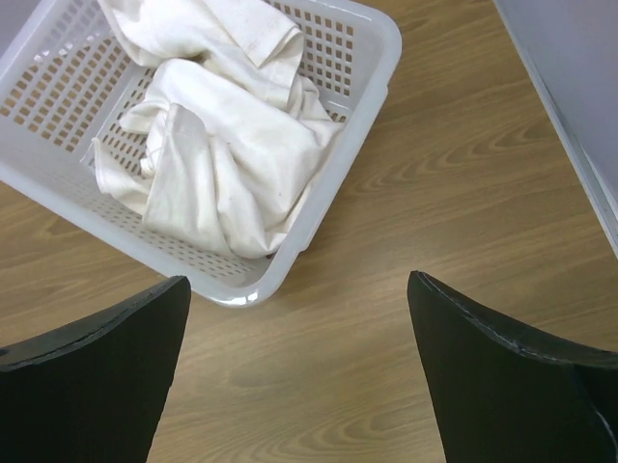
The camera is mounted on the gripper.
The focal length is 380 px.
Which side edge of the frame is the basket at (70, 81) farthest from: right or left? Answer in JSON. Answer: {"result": "right"}
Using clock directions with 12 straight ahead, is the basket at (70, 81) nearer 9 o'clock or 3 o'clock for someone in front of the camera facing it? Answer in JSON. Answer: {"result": "3 o'clock"}
